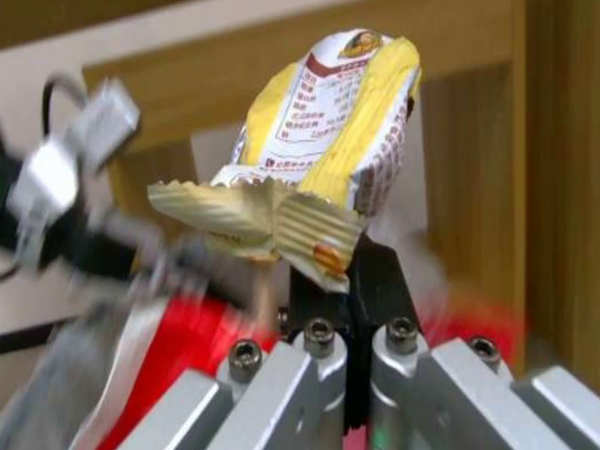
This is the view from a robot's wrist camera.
Q1. Along the viewing direction, how far away is the point at (326, 26) in inches? No need to be exact. Digits only.
A1. 19

Q2. Along the viewing direction, how far away is the point at (589, 124) in inches? No need to be exact. Digits only.
A2. 20

Q3. Along the viewing direction, how far away is the point at (54, 212) in inches? No need to be exact. Digits only.
A3. 8

Q4. Along the viewing direction, how far away is the point at (114, 119) in inches? No need to be exact. Digits only.
A4. 9

Q5. Along the viewing direction, how far away is the point at (570, 226) in inches? No need to be exact. Digits only.
A5. 22

Q6. Along the viewing direction, how far away is the point at (518, 68) in inches? No need to be exact. Digits only.
A6. 19

